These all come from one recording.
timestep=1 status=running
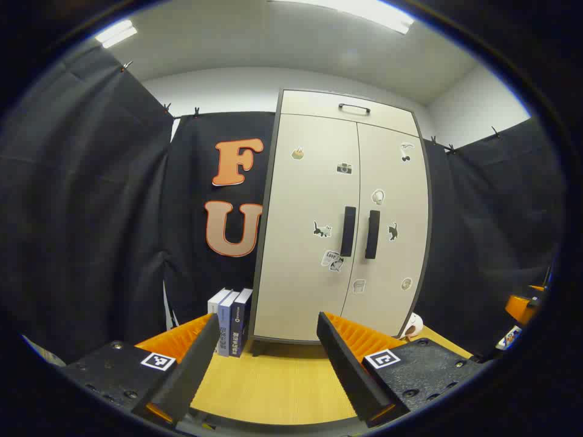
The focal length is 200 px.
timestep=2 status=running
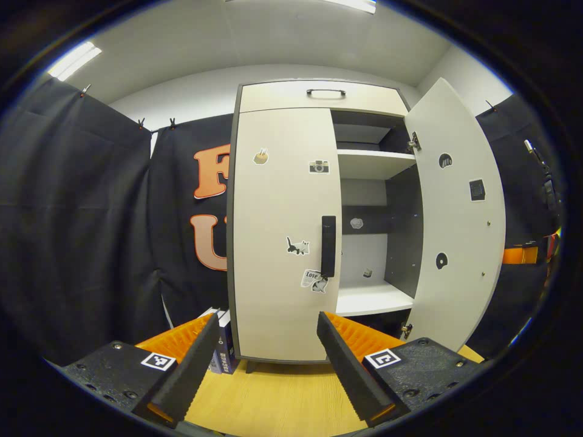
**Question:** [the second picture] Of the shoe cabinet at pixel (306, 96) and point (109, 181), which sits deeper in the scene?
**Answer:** Point (109, 181).

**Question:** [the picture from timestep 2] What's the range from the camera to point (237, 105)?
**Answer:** 0.471 m.

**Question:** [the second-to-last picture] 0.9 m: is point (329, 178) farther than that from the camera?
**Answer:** Nope.

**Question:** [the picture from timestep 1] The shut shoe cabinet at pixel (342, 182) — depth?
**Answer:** 0.543 m.

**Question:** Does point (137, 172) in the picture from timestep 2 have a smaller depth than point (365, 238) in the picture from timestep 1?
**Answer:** Nope.

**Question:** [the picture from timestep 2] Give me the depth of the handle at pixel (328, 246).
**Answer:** 0.399 m.

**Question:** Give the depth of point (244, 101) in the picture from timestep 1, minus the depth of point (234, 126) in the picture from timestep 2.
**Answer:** 0.577 m.

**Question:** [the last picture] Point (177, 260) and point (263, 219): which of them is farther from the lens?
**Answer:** Point (177, 260).

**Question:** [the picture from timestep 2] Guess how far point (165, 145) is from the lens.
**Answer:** 0.915 m.

